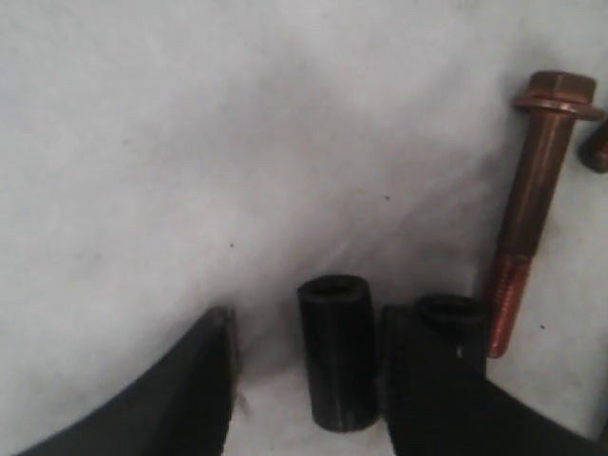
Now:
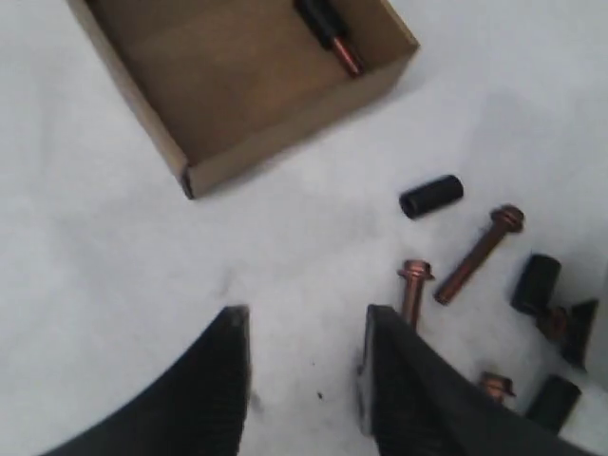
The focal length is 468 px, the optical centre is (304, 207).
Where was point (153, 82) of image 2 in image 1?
out of view
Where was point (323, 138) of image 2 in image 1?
out of view
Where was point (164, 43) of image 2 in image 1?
out of view
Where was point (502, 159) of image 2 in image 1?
out of view
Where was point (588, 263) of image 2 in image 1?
out of view
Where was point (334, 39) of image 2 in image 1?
out of view
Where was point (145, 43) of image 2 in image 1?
out of view
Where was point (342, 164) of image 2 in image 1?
out of view
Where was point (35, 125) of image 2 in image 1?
out of view
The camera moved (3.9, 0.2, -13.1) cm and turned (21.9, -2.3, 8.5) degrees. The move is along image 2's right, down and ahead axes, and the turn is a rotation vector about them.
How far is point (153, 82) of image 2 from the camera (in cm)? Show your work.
Same point in image 1: out of view, so can't triangulate
Estimated depth ≈ 27.2 cm
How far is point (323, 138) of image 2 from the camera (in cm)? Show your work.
Same point in image 1: out of view, so can't triangulate
Estimated depth ≈ 27.7 cm
